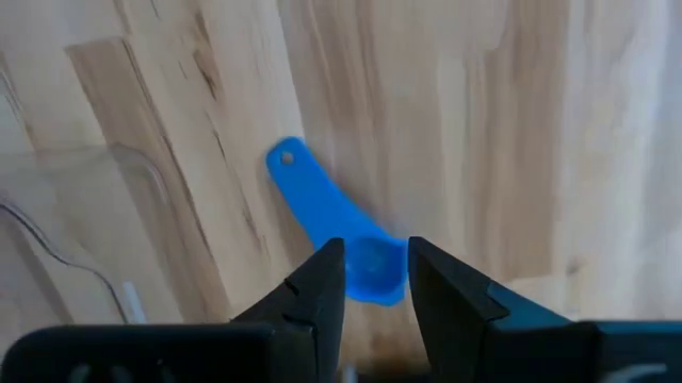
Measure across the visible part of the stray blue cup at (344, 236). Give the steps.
True size ≈ 13.2 cm
Edges: (266, 161), (403, 293)
Size in the image = √((403 - 266)² + (293 - 161)²) = 190 px
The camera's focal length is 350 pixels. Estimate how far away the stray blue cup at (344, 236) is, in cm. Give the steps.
Distance = focal length · true size / size in the image = 350 · 13.2 / 190 = 24.3 cm
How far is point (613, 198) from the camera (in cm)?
24.3
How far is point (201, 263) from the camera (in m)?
0.26
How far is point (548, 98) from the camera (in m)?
0.22
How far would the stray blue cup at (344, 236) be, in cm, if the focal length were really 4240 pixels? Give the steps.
Distance = focal length · true size / size in the image = 4240 · 13.2 / 190 = 294.6 cm
